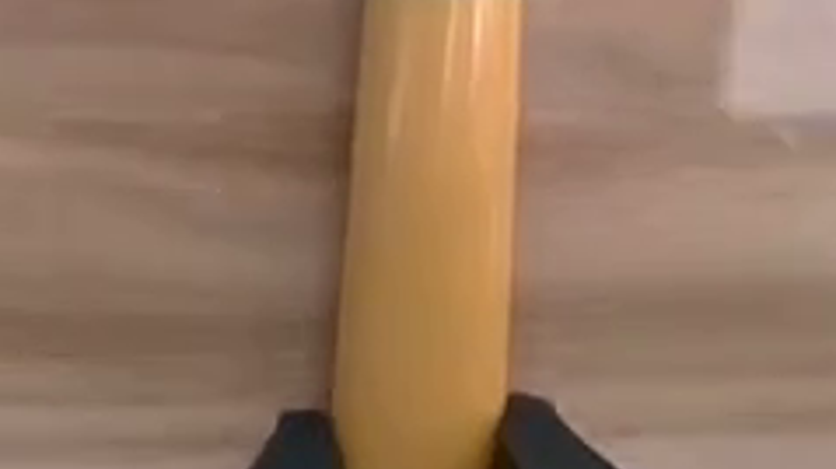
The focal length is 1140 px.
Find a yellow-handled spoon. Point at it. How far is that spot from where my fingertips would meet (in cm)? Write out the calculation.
Where the fingertips would meet: pixel (407, 457), depth ≈ 10.9 cm
Yellow-handled spoon: pixel (421, 379), depth ≈ 10.1 cm
Ahead = object depth − fingertip depth = 10.1 − 10.9 = -0.8 cm
Right of the fingertips ≈ 0.0 cm
Down from the fingertips ≈ -0.8 cm
Total distance = √(ahead² + right² + down²) = √((-0.8)² + 0.0² + (-0.8)²) = 1.1 cm
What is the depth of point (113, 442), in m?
0.112
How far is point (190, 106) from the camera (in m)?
0.105
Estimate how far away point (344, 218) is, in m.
0.108
